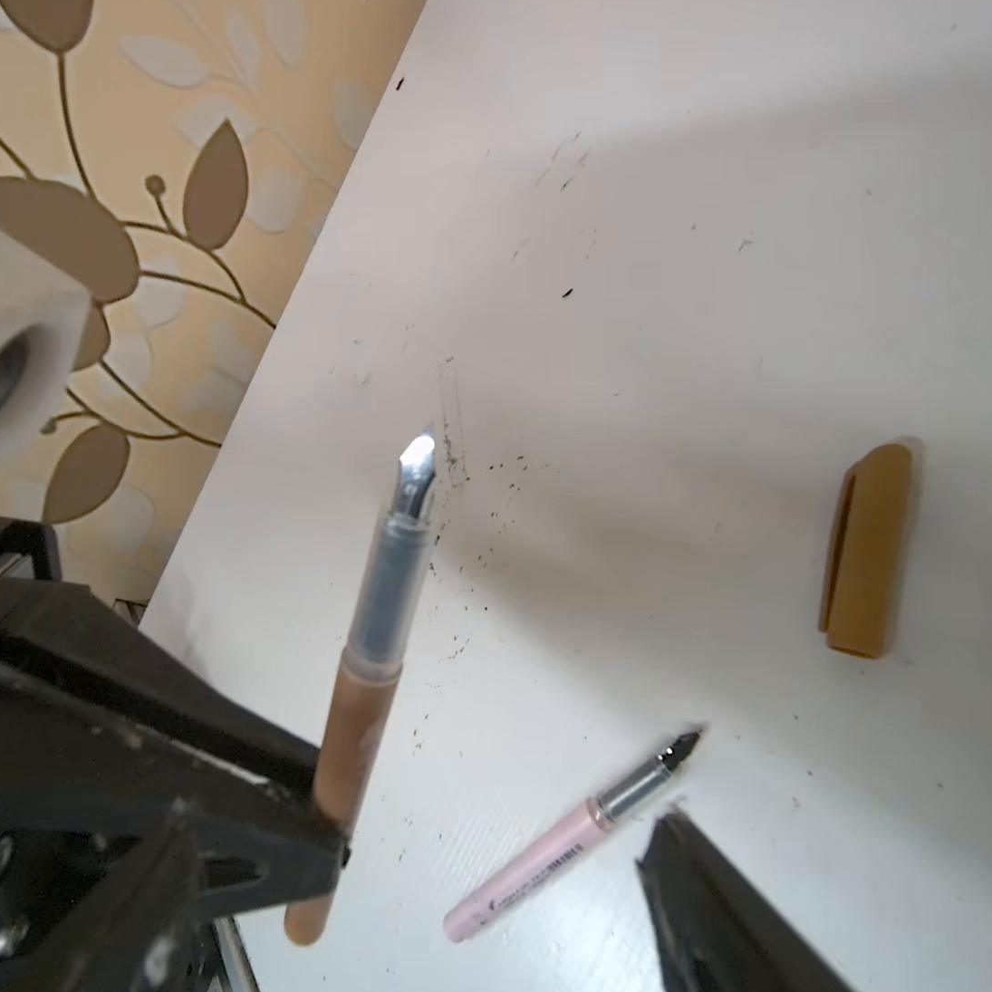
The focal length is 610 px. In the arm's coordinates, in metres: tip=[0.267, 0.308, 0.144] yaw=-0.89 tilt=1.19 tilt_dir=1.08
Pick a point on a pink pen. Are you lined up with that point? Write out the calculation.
Pink pen: at (578, 833)
Spot straight below the gripper: (740, 873)
Gap right in the picture ≈ -0.046 m
Gap up in the picture ≈ 0.013 m
Picture right, in the arm's axes = (cos(yaw), sin(yaw)) = (cos(-0.89), sin(-0.89)) = (0.629, -0.777)
Picture up, in the arm's axes = (-sin(yaw), cos(yaw)) = (0.777, 0.629)
Move = gap right * picture right + gap up * picture up = -0.046 * (0.629, -0.777) + 0.013 * (0.777, 0.629) = (-0.019, 0.044) m
Target = tip + move = (0.267, 0.308) + (-0.019, 0.044) = (0.248, 0.352) m
Distance to move = sqrt((-0.019)^2 + 0.044^2) = 0.048 m
Lined up (within 0.02 m)? 0.048 >= 0.02, so no
